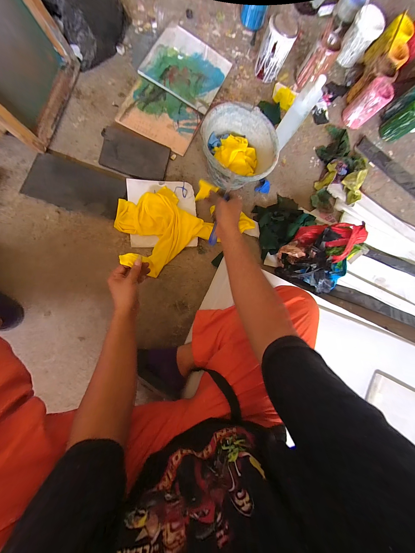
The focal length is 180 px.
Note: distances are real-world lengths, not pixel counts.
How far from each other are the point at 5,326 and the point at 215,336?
1.976 feet

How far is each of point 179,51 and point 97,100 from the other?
34.7cm

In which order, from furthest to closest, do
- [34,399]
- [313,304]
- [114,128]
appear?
[114,128], [313,304], [34,399]

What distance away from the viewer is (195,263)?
0.68 meters

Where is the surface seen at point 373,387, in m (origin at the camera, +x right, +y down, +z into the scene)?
(0.594, 0.398, 0.662)

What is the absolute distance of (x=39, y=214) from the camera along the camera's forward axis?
584 millimetres

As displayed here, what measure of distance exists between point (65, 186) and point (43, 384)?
61.4 centimetres

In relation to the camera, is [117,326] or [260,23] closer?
[117,326]

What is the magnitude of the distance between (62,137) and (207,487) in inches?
37.09

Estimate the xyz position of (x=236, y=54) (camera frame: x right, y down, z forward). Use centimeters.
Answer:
(11.2, -86.3, 71.8)

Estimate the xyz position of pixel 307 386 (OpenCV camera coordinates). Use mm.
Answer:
(157, 172, 289)

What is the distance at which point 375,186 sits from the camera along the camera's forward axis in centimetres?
81.5

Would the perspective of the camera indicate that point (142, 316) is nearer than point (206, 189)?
No

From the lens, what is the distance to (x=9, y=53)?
0.50 m

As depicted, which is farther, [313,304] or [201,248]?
[201,248]

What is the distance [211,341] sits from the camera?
0.55 m

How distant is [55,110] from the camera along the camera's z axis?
1.892 ft

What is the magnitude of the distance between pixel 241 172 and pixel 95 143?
0.50 meters

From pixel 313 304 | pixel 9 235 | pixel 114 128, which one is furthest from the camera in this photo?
pixel 114 128

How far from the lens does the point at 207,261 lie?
0.69 metres

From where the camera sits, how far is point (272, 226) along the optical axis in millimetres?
686

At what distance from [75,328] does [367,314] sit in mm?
1120

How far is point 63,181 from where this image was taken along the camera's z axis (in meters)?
0.60
